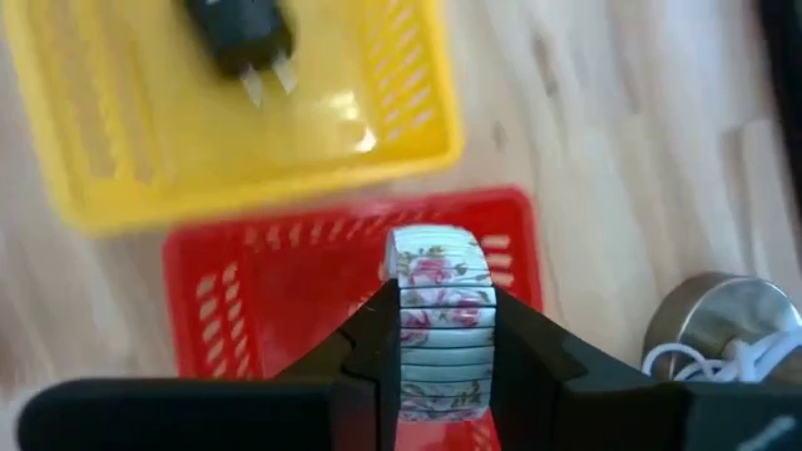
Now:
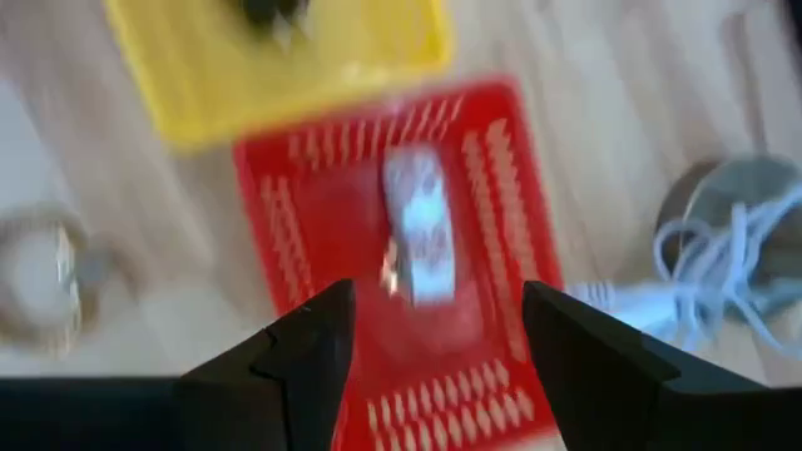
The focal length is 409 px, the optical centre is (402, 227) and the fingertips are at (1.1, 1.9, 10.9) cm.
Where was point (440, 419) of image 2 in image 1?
out of view
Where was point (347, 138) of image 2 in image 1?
[320, 230]
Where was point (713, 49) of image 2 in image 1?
[712, 164]
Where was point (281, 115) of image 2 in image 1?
[245, 204]
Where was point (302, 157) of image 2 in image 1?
[260, 244]
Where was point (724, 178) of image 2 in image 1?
[720, 299]
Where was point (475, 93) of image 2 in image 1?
[481, 202]
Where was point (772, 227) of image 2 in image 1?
[775, 366]
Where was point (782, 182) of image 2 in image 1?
[775, 313]
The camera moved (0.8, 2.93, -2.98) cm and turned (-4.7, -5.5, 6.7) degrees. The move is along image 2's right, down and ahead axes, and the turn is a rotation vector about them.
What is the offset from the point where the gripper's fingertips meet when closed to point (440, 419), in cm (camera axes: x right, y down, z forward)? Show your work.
Match in image 1: out of view, so can't triangulate
Depth by eye ≈ 19.5 cm
Right of the camera = (x − centre x) × depth ÷ focal length = (440 − 402) × 19.5 ÷ 409 = 1.8 cm
Down from the camera = (y − centre y) × depth ÷ focal length = (419 − 227) × 19.5 ÷ 409 = 9.2 cm
From the fingertips = (right, down, depth) − fingertips = (1.8, 9.2, 19.5) − (1.1, 1.9, 10.9) = (0.7, 7.3, 8.6) cm
Between the fingers? no
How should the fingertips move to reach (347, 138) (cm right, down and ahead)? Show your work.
Match in image 1: (320, 230)
Lens distortion: small
Without the rotation = (320, 230) rotated by (4.7, 5.5, -6.7) degrees = (359, 204)
Parallax in y = 204 − 138 = 66 px
Pixels from centre = 204 − 227 = -23 px
Depth = (focal length × move down − pixels from centre × move ahead) ÷ parallax = (409 × 2.93 − (-23) × (-2.98)) ÷ 66 = (1198.37 − 68.54) ÷ 66 = 1129.83 ÷ 66 = 17.1 cm
Right of the camera = (x − centre x) × depth ÷ focal length = (347 − 402) × 17.1 ÷ 409 = -2.3 cm
Down from the camera = (y − centre y) × depth ÷ focal length = (138 − 227) × 17.1 ÷ 409 = -3.7 cm
From the fingertips = (right, down, depth) − fingertips = (-2.3, -3.7, 17.1) − (1.1, 1.9, 10.9) = (-3.4, -5.6, 6.2) cm
Between the fingers? no
